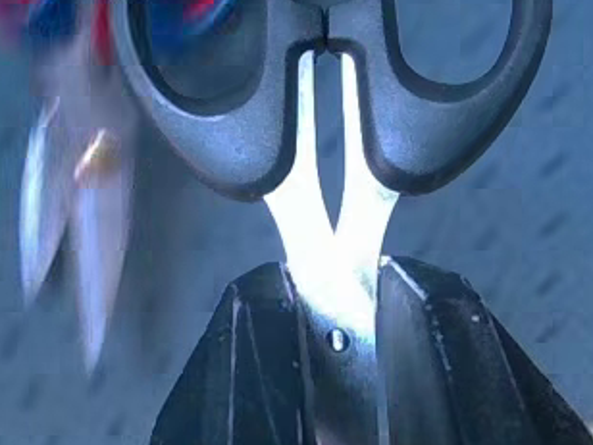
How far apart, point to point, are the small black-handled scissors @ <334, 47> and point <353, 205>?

The actual distance between the small black-handled scissors @ <334, 47> and point <353, 205> is close to 22 mm.

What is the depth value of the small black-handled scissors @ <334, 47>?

The z-distance from the camera to the small black-handled scissors @ <334, 47> is 105 mm.

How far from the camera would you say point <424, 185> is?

Seen from the camera, point <424, 185> lies at a depth of 101 mm.

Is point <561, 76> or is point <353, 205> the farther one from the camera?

In terms of distance to the camera, between point <561, 76> and point <353, 205> the larger belongs to point <561, 76>.

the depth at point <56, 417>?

Relative to the camera, point <56, 417> sits at a depth of 276 mm.

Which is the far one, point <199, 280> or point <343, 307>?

As for point <199, 280> and point <343, 307>, the farther away is point <199, 280>.

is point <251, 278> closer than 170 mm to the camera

Yes

